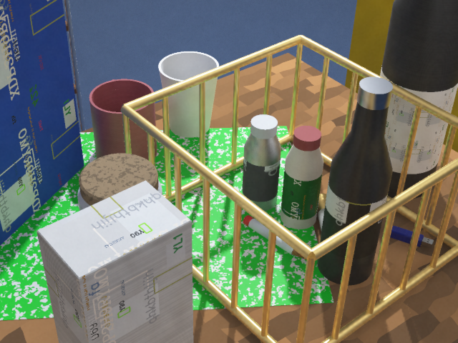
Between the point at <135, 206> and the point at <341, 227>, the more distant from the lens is the point at <341, 227>.
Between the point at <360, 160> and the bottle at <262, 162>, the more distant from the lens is the bottle at <262, 162>.
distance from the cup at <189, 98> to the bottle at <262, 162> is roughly 167 millimeters
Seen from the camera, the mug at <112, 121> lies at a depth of 856 millimeters.
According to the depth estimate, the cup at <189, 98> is 914 millimeters from the camera.
